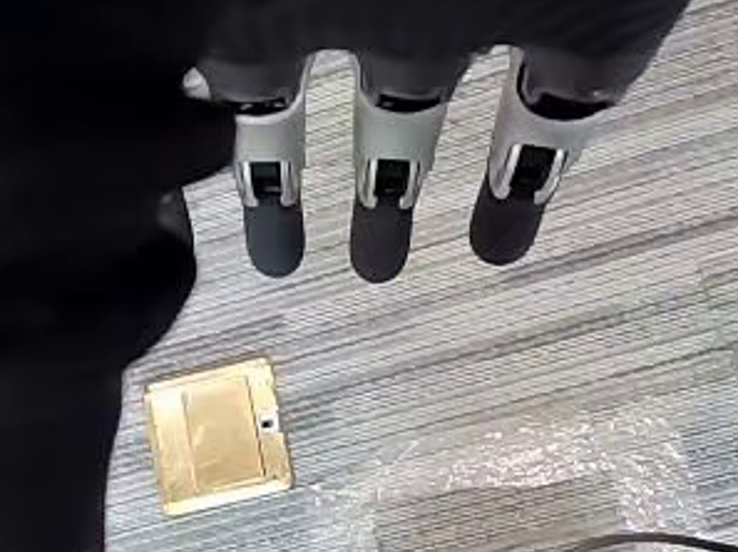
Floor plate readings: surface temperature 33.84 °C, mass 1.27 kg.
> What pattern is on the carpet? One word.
Striped
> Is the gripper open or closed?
Open, fingers extended
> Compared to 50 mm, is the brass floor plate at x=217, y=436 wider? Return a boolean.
true
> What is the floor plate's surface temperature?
33.84 °C
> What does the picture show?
A robot hand with dark-tipped fingers is held above a grey streaked carpet with a square gold-coloured plate and some clear plastic wrap on it.
